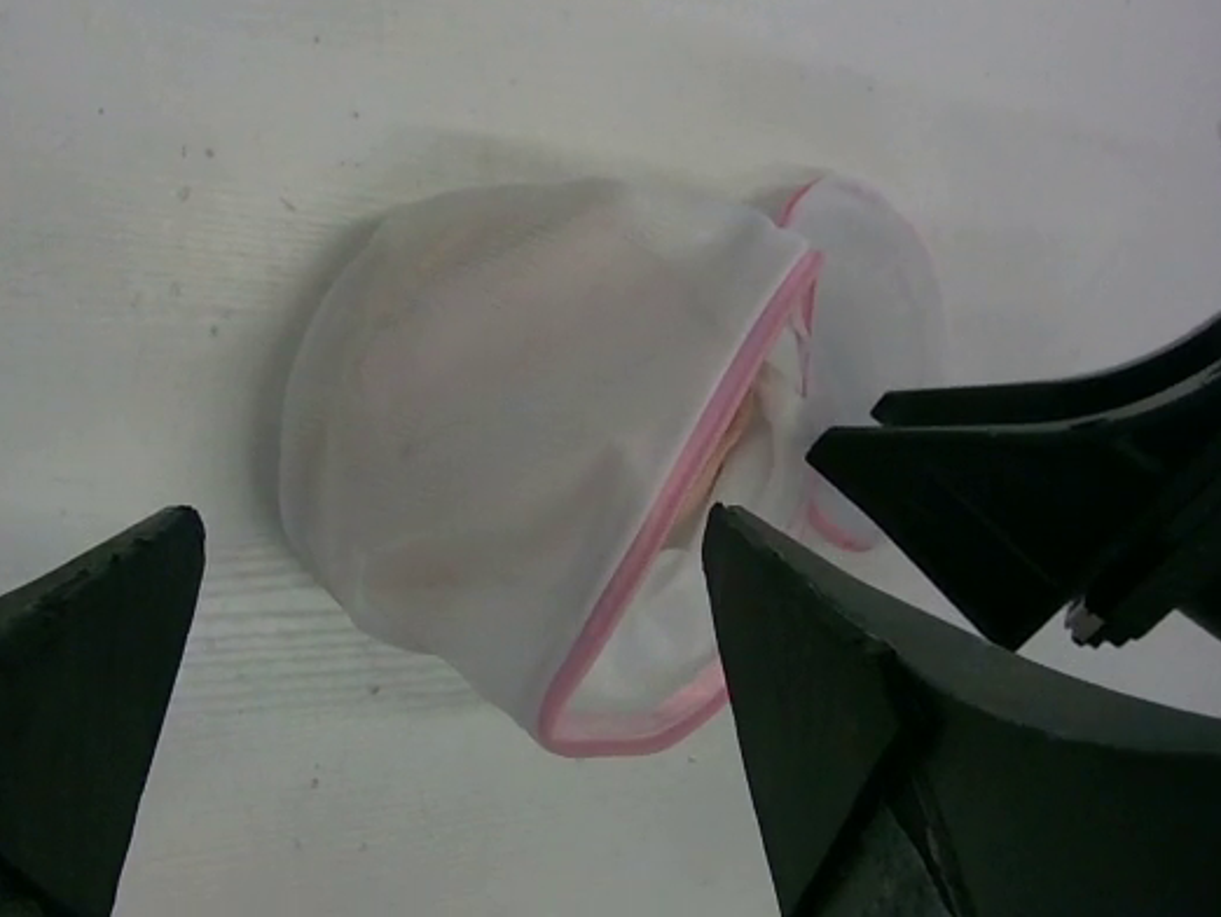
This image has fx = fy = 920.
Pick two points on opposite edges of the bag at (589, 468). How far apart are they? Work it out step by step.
Actual size ≈ 19.7 cm
Endpoints: (281, 458), (807, 476)
Size in pixels = √((807 − 281)² + (476 − 458)²) = 526 px
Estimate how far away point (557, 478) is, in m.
0.226
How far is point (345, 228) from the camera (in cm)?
31.8
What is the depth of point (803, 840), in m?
0.103
